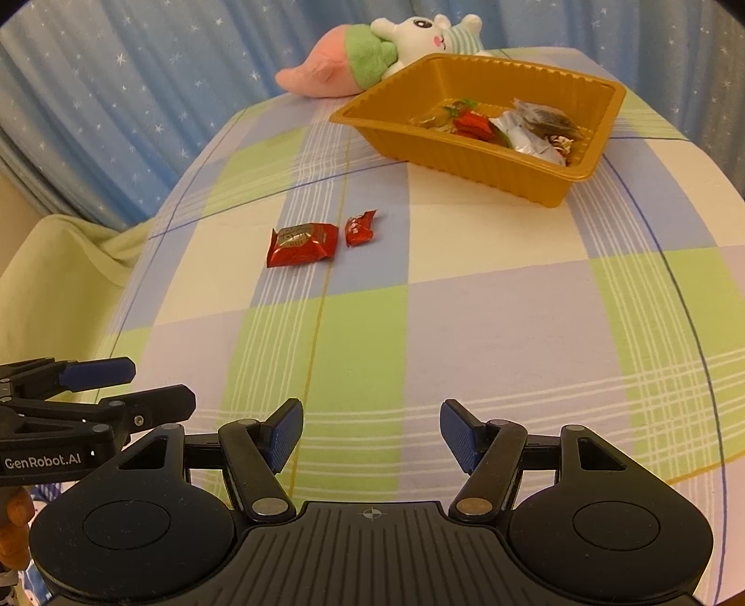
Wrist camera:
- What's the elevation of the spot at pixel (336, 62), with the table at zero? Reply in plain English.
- Its height is 82 millimetres.
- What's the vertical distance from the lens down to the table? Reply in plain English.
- It's 214 millimetres up.
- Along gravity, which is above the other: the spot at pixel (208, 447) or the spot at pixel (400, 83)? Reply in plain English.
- It's the spot at pixel (208, 447).
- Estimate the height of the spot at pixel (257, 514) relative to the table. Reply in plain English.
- Its height is 159 millimetres.
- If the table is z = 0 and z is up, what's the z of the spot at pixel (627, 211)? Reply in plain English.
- Its height is 0 millimetres.
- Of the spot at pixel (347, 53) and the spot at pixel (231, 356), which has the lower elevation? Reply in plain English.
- It's the spot at pixel (231, 356).
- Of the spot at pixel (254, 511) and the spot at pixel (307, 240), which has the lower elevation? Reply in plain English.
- The spot at pixel (307, 240) is lower.
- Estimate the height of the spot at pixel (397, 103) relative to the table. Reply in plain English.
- Its height is 39 millimetres.
